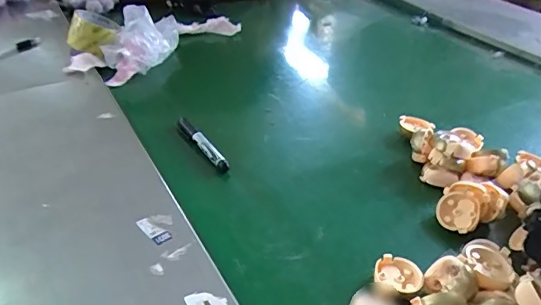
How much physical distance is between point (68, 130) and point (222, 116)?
0.612 metres

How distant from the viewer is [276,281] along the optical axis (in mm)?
477

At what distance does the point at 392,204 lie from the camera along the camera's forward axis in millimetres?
572

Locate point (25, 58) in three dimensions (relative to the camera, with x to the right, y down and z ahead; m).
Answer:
(-0.428, -0.165, 0.796)

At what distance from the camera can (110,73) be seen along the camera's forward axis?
32.21 inches

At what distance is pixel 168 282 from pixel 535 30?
3.283 feet

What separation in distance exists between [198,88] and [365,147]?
54.5 cm

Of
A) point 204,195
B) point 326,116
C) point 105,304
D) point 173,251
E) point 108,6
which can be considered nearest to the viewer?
point 105,304

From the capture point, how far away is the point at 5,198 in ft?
1.638

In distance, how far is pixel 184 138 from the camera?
672 millimetres

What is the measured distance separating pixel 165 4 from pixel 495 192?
0.995m

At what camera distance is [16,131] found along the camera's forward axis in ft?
1.917

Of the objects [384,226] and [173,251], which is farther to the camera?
[384,226]

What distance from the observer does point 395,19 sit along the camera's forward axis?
120.7cm

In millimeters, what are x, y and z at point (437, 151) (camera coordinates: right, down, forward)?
(221, -2, 604)

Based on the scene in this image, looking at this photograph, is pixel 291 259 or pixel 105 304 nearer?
pixel 105 304

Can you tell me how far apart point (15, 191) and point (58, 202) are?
0.160 feet

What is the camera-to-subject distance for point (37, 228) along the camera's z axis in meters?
0.475

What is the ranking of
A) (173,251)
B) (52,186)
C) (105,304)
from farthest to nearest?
(52,186), (173,251), (105,304)

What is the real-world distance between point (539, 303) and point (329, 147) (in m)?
0.339

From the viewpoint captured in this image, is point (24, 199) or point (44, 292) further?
point (24, 199)

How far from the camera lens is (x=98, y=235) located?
1.571 ft

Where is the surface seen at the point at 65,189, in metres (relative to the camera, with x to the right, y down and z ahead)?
(-0.236, 0.043, 0.524)
